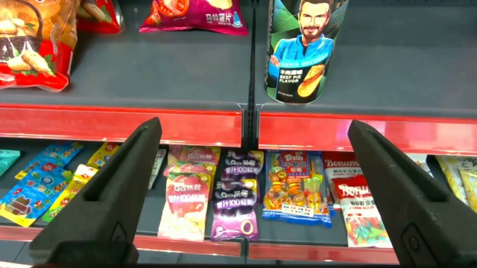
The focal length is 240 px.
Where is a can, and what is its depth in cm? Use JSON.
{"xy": [305, 21], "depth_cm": 19.1}
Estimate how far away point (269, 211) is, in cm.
57.1
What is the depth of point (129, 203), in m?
0.088
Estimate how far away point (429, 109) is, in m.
0.246
